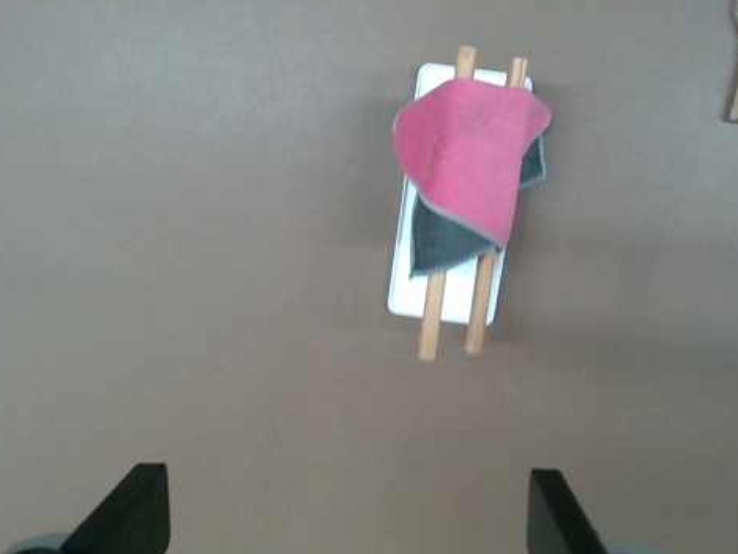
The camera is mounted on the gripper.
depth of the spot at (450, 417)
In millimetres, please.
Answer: Depth: 637 mm.
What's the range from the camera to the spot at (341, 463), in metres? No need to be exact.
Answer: Depth: 0.66 m.
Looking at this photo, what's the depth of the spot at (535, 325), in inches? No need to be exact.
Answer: That's 24 in.
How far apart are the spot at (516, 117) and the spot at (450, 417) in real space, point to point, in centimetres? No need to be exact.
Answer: About 32 cm.
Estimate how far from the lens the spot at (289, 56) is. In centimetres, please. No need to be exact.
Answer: It's 58 cm away.
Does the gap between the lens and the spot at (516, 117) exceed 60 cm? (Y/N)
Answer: N
